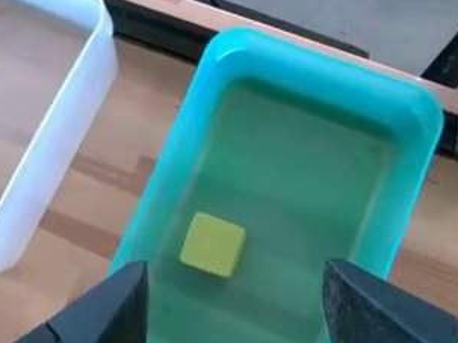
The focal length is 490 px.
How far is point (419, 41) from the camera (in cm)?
108.5
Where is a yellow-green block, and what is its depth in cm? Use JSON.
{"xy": [213, 244], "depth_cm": 27.9}
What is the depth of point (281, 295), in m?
0.30
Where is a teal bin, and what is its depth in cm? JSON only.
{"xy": [390, 120], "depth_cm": 28.9}
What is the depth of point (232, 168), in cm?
32.0
